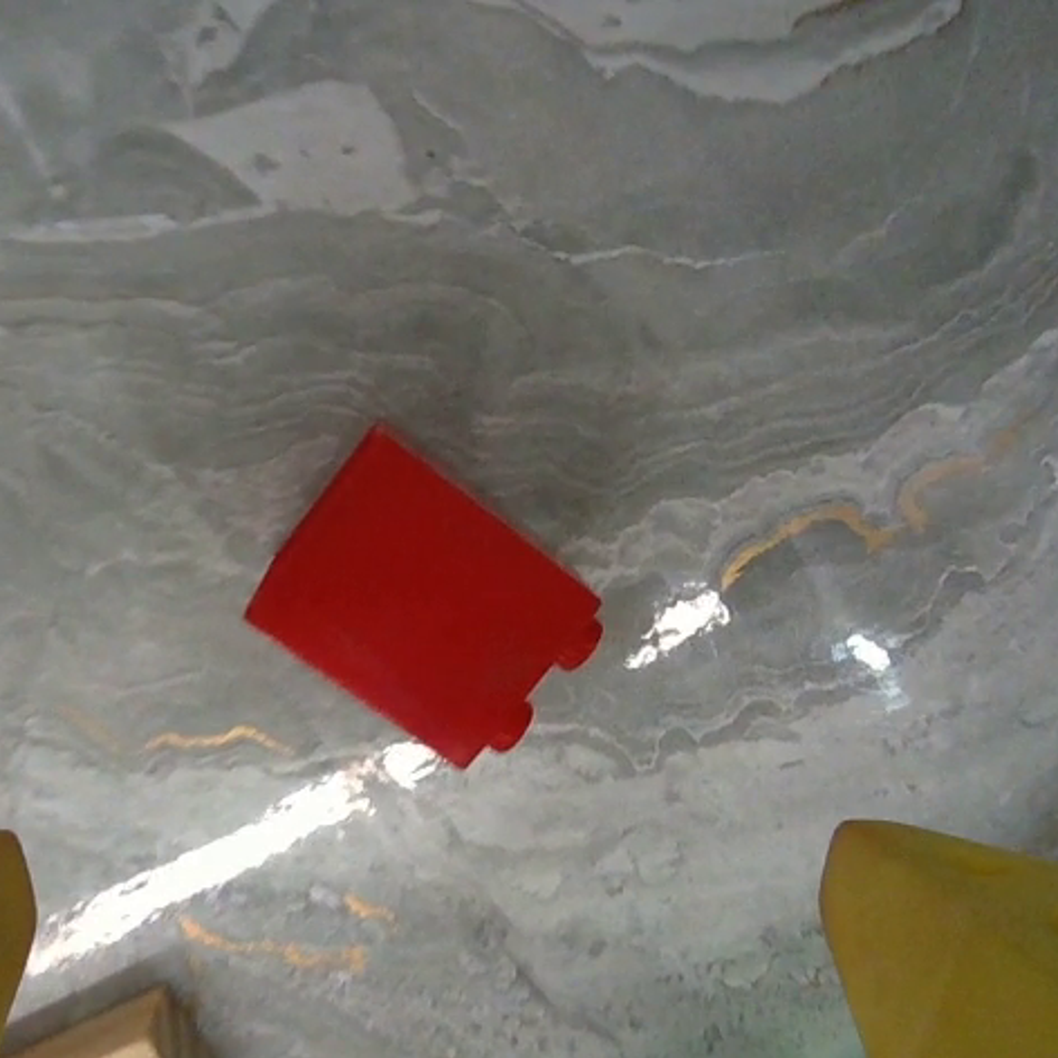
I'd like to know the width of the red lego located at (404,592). 0.040 m
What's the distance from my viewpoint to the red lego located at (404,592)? 0.123 m
